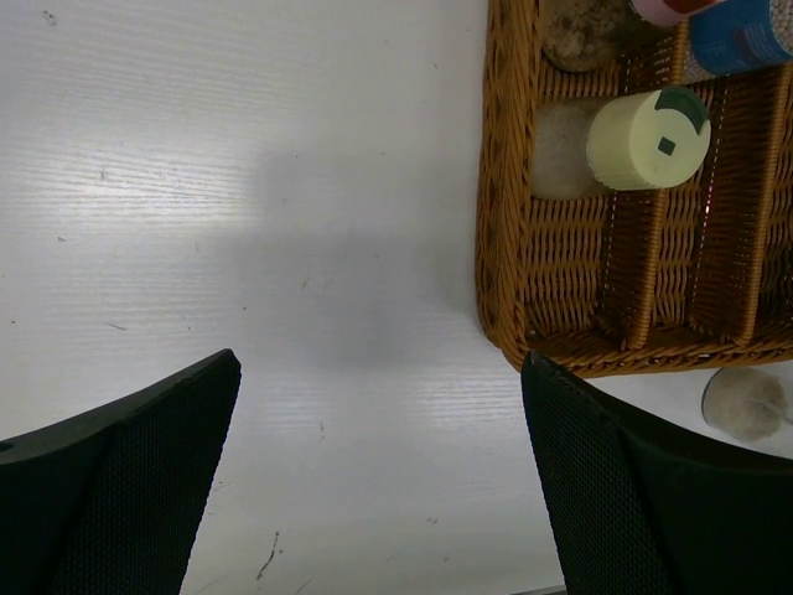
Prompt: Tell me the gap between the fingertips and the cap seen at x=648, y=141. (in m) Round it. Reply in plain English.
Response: Close to 0.17 m.

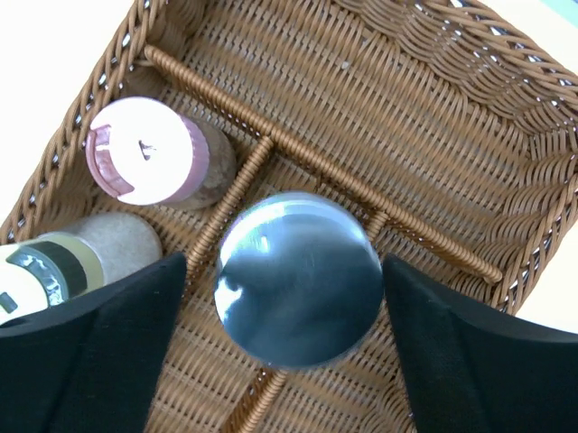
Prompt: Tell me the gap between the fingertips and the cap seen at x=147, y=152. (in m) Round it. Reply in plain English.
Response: Close to 0.07 m.

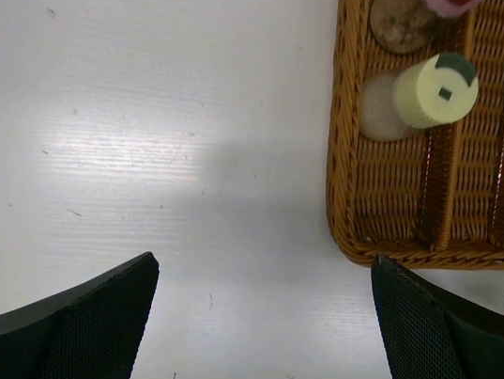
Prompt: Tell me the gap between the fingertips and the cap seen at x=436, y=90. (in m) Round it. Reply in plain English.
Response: Close to 0.18 m.

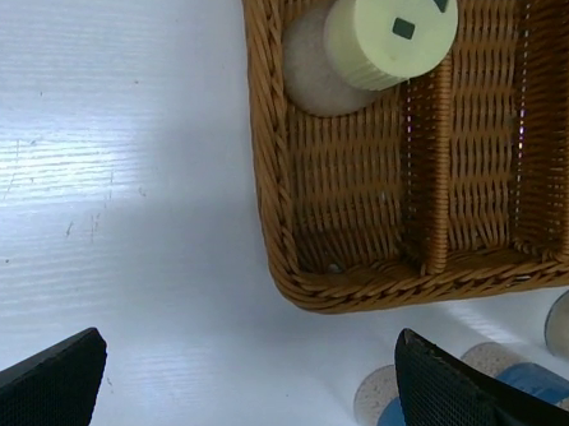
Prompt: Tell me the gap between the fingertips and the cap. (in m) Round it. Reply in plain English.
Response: Close to 0.14 m.

